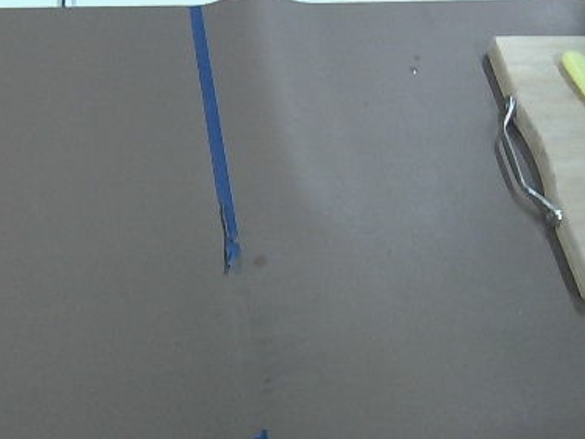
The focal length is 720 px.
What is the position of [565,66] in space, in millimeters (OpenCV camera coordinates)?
(220, -123, 585)

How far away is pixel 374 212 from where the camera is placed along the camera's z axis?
51.0cm

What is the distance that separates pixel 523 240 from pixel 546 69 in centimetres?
16.1

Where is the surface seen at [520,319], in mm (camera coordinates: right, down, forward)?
(151, 66, 475)

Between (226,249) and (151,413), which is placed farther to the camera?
(226,249)

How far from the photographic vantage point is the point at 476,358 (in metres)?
0.46

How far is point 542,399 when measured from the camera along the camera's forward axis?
444mm

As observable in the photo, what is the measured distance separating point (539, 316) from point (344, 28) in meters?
0.29

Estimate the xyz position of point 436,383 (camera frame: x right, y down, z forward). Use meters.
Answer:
(0.089, 0.101, 0.441)

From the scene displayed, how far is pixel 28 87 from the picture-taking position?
0.53 metres

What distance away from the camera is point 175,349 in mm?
433

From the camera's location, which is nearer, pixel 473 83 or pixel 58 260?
pixel 58 260

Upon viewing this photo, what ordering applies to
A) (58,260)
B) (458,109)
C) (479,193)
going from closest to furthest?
(58,260) → (479,193) → (458,109)

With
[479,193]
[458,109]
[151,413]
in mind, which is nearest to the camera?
[151,413]

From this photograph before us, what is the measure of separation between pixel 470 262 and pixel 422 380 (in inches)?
3.86

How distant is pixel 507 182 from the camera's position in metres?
0.54

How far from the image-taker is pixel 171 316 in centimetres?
44.5

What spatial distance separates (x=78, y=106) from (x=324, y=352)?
0.835 feet

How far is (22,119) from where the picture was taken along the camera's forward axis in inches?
20.35

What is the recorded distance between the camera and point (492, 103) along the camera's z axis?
0.58m

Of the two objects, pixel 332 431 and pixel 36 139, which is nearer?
pixel 332 431

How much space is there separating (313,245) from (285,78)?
6.05 inches

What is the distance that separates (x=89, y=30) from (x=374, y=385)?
35.2 cm
